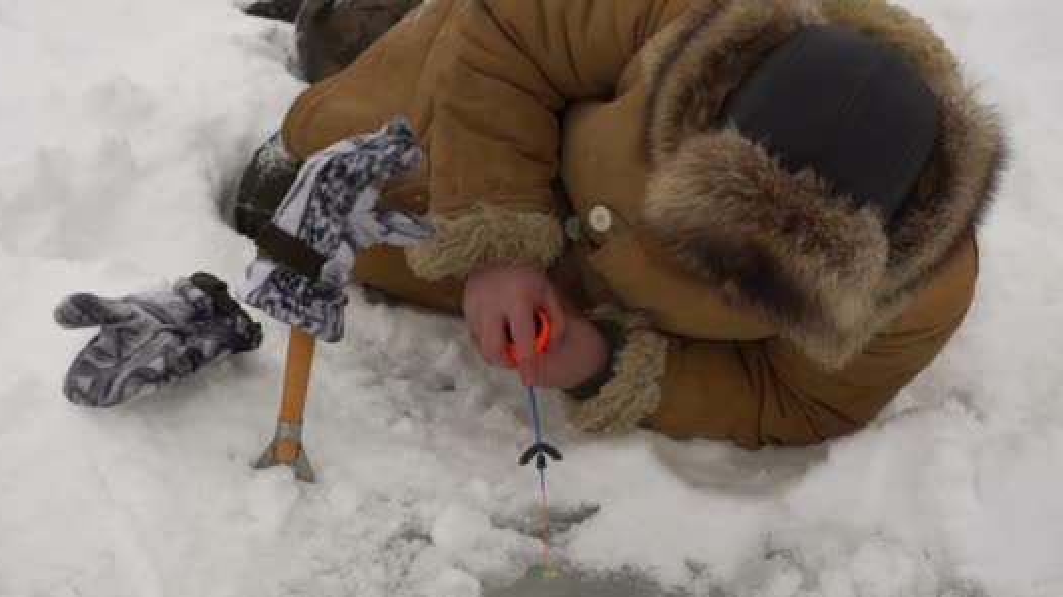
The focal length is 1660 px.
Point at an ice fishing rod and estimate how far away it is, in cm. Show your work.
Position in the image: (537, 441)
Endpoints: (533, 312), (547, 579)
Apparent span = √((547 − 533)² + (579 − 312)²) = 267 px
Physical span ≈ 25.5 cm
Depth = focal length × physical span / apparent span = 1660 × 25.5 / 267 = 158.5 cm
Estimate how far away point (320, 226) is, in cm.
155.0
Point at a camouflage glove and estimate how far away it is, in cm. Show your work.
Position in the image: (330, 230)
Endpoints: (274, 316), (402, 121)
Apparent span = √((402 − 274)² + (316 − 121)²) = 233 px
Physical span ≈ 22.0 cm
Depth = focal length × physical span / apparent span = 1660 × 22.0 / 233 = 156.7 cm
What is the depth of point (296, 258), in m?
1.554
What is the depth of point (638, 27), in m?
1.604
